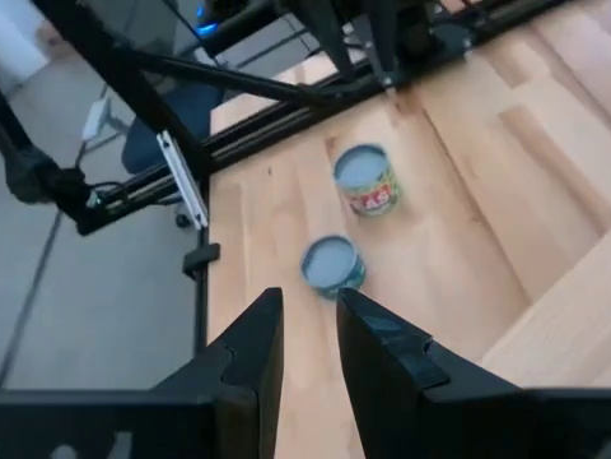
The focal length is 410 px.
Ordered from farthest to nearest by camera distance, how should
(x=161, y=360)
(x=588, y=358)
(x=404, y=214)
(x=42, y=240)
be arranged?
(x=42, y=240) → (x=161, y=360) → (x=404, y=214) → (x=588, y=358)

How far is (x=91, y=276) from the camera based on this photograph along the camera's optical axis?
6.451 feet

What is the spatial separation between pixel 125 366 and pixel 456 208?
4.893ft

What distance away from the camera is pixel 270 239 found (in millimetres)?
535

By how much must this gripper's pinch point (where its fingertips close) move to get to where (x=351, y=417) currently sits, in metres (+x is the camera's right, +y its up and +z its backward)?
(0.039, -0.149, -0.261)

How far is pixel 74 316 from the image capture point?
1841mm

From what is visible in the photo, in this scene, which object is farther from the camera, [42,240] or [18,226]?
[18,226]

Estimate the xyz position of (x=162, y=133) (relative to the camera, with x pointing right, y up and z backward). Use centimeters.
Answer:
(-21.1, 14.1, -59.4)

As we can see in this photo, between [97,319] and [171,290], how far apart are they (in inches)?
16.17

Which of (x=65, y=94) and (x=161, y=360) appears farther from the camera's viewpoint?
(x=65, y=94)

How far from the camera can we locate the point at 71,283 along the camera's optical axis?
6.540ft

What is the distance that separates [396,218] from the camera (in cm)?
47.1

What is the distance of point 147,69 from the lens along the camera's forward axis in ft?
1.72

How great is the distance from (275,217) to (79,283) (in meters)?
1.80

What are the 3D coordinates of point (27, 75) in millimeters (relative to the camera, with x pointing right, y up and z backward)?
(-2700, 1491, -3795)

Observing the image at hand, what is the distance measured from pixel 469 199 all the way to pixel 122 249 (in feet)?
6.14

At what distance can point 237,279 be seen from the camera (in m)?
0.52

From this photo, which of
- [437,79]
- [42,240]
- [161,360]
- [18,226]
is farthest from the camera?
[18,226]

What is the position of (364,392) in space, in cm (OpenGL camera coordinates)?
(1.2, -3.4, -8.8)

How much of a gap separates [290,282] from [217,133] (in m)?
0.34

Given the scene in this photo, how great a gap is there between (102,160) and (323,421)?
2559 millimetres

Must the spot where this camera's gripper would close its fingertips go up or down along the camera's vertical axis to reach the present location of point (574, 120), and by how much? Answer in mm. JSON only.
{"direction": "up", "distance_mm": 132}

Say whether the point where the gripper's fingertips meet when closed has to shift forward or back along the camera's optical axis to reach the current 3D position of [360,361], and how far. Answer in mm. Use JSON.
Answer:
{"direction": "back", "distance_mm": 19}

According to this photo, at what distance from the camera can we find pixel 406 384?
0.07 m

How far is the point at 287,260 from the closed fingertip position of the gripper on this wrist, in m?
0.40

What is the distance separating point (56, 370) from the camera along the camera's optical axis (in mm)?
1692

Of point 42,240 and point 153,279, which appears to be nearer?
point 153,279
